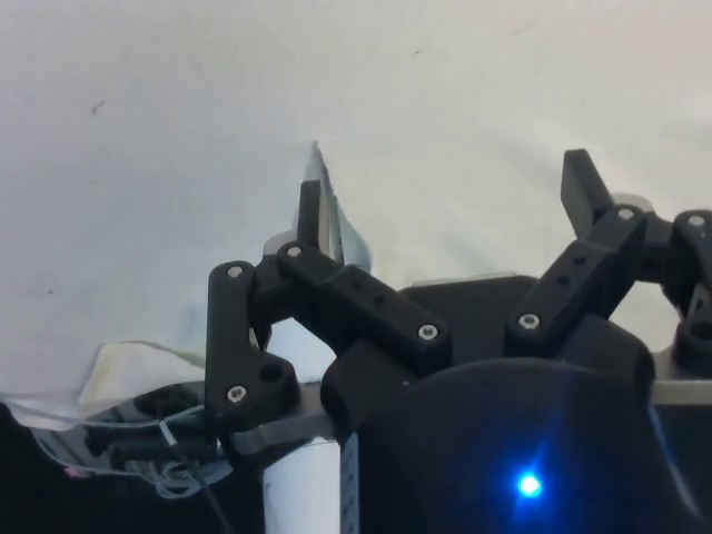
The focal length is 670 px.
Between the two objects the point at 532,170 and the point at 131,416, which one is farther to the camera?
the point at 131,416

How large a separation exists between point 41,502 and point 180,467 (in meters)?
0.214

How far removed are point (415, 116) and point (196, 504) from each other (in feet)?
2.190

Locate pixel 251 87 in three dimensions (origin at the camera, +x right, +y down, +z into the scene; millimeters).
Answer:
(-74, -134, 475)

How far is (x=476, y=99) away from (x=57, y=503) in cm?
79.0

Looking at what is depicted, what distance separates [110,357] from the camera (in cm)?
68.8

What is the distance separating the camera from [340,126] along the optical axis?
50.9cm

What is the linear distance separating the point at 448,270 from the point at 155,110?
0.301m

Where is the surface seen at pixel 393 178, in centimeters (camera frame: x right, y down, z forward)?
(2.9, -8.3, 55.6)

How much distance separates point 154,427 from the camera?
2.614ft

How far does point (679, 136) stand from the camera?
0.563 metres

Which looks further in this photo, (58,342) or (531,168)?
(58,342)

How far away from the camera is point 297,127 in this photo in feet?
1.657

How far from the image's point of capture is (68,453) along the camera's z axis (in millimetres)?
858

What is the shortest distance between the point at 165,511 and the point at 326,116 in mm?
669

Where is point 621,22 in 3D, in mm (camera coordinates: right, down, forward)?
(183, -178, 474)

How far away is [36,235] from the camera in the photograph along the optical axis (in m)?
0.554

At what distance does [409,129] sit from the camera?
1.704 ft

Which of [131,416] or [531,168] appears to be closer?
[531,168]

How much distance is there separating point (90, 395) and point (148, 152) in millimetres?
337

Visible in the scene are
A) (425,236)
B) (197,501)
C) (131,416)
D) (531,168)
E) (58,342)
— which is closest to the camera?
(531,168)

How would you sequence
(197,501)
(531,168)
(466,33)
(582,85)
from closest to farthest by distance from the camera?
(466,33) → (582,85) → (531,168) → (197,501)

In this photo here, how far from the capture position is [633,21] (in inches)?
18.67
